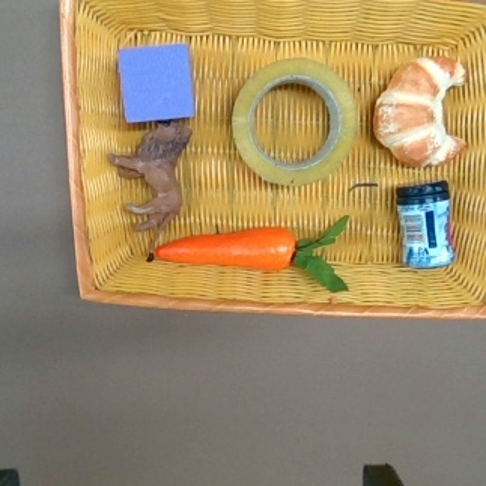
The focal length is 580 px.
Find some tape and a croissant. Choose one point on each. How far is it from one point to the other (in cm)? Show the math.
Tape: at (304, 72), depth ≈ 51.1 cm
Croissant: at (407, 119), depth ≈ 51.7 cm
Difference across the image ≈ 10.0 cm
Depth difference = 51.7 - 51.1 = 0.6 cm
Total distance = √(difference across the image² + depth difference²) = √(10.0² + 0.6²) = 10.0 cm
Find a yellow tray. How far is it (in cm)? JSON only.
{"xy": [364, 29], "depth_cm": 52.6}
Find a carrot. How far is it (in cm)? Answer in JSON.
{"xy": [264, 247], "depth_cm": 55.8}
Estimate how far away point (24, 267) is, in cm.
59.9
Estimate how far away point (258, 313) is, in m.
0.602
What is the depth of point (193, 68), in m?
0.553
